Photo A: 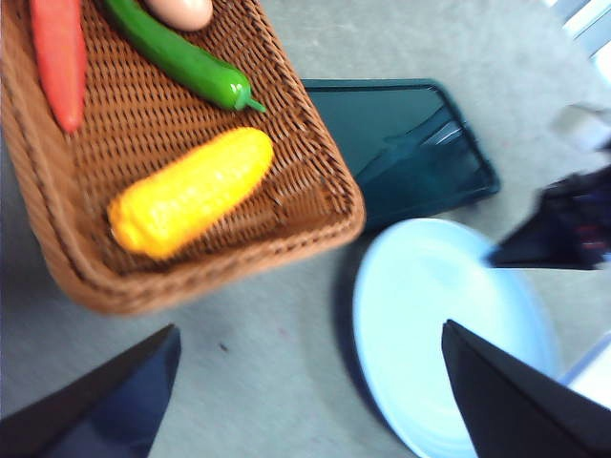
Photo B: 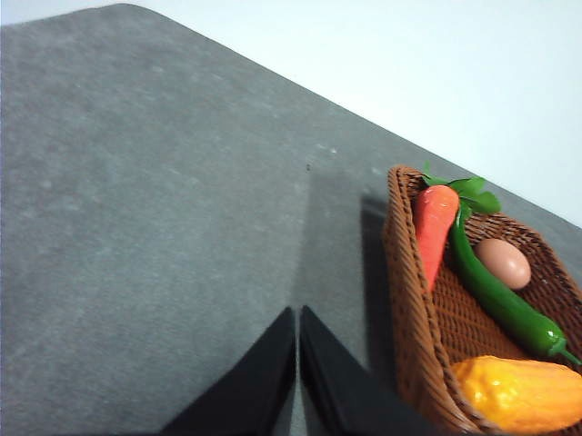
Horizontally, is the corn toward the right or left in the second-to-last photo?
left
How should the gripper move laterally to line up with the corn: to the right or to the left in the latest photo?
right
